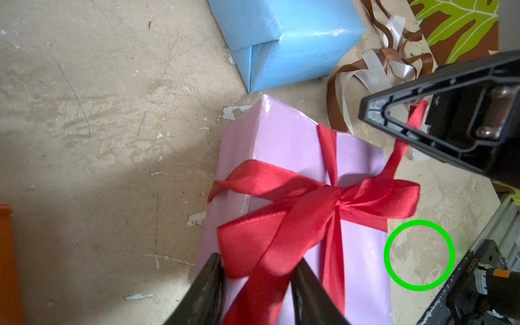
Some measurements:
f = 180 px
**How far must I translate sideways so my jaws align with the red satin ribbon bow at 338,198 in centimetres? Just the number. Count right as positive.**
4.6

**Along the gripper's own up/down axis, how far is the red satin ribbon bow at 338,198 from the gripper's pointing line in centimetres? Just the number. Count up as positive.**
2.2

